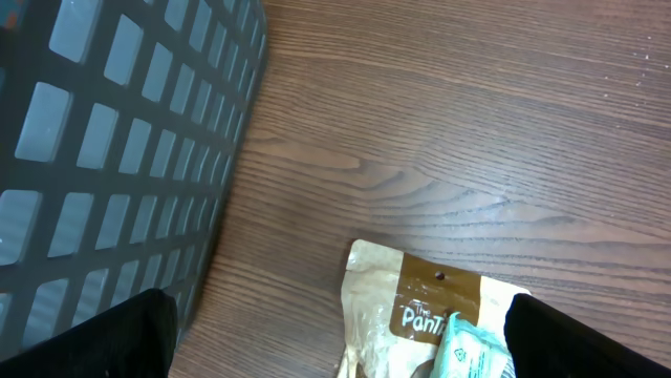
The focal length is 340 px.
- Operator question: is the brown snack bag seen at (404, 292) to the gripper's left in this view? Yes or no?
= no
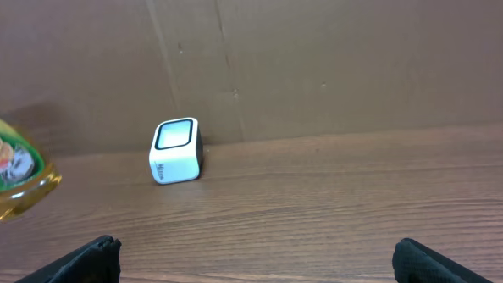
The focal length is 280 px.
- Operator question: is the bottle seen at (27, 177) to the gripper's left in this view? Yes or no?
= yes
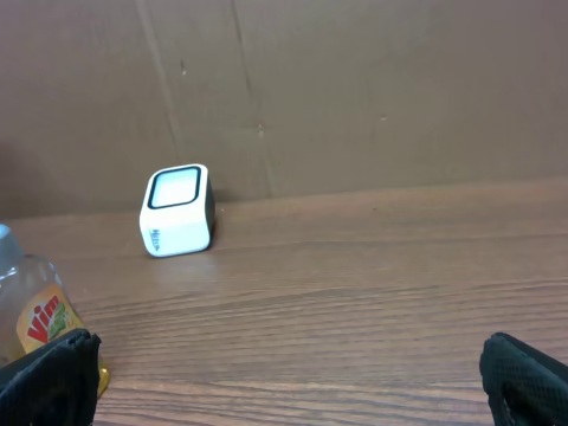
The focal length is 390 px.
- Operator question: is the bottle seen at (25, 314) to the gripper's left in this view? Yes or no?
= yes
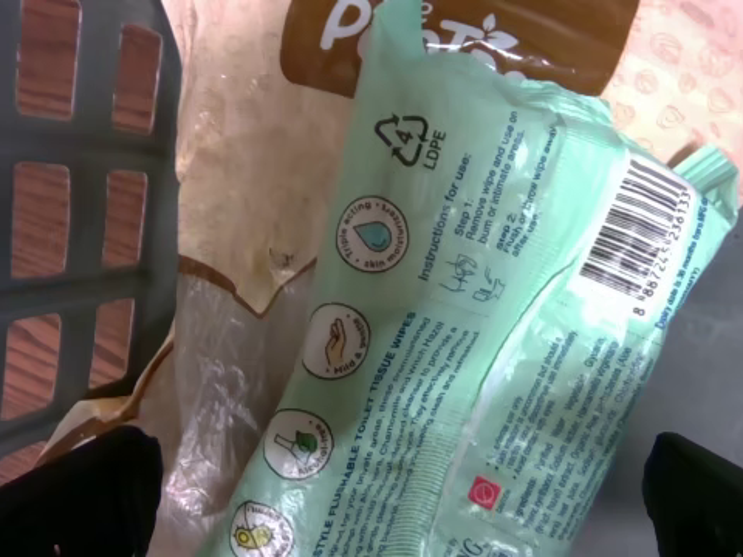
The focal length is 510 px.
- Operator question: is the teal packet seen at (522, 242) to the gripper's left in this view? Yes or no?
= no
